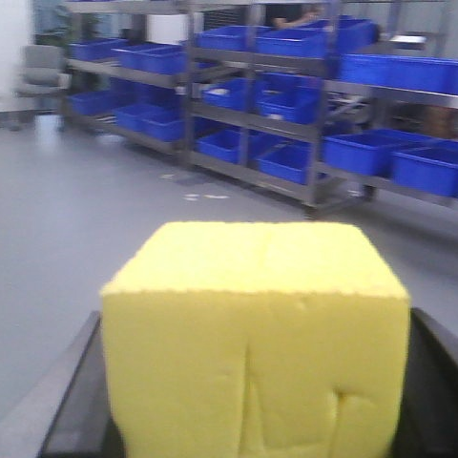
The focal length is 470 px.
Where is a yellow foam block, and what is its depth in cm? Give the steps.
Location: (256, 335)
Endpoints: (102, 339), (407, 339)
Apparent span = 407 - 102 = 305 px
Actual span ≈ 5.4 cm
Depth = focal length × actual span / apparent span = 470 × 5.4 / 305 = 8.3 cm
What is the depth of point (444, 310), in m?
2.016
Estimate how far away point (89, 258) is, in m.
2.285
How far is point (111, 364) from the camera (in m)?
0.084
